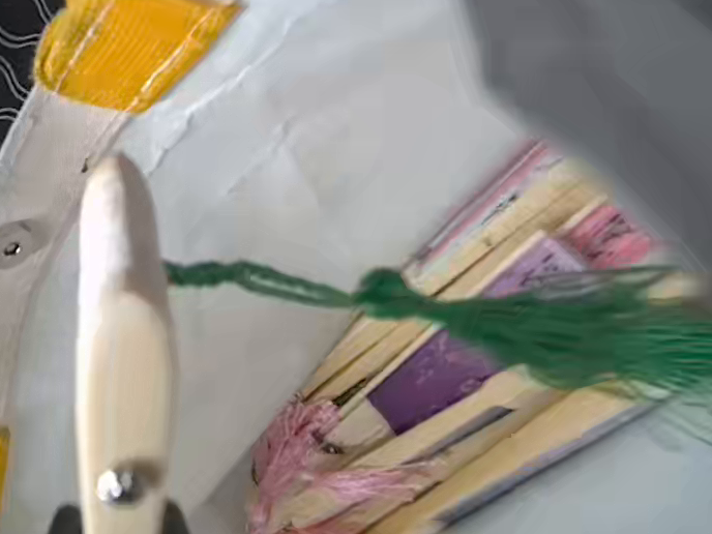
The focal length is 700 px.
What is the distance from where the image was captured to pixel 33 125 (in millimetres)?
164

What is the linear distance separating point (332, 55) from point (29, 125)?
8.6cm

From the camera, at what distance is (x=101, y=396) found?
0.224 ft

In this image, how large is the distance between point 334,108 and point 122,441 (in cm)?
16.3

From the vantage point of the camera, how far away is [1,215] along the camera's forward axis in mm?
179

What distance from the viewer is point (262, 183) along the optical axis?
0.746 ft

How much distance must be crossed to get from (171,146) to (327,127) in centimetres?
5.7

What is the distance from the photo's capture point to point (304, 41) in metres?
0.184

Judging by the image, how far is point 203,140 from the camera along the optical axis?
194 mm

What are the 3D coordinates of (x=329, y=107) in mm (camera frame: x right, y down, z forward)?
(-8, -46, 219)

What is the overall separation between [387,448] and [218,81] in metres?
0.211

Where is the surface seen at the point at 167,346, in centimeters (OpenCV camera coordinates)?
(-1.9, 0.8, 7.0)

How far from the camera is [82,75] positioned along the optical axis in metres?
0.156

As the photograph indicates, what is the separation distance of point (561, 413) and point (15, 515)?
8.10 inches

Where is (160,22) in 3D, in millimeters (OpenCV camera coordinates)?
(-43, -52, 151)

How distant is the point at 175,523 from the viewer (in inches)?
3.51

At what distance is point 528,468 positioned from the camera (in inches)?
12.71
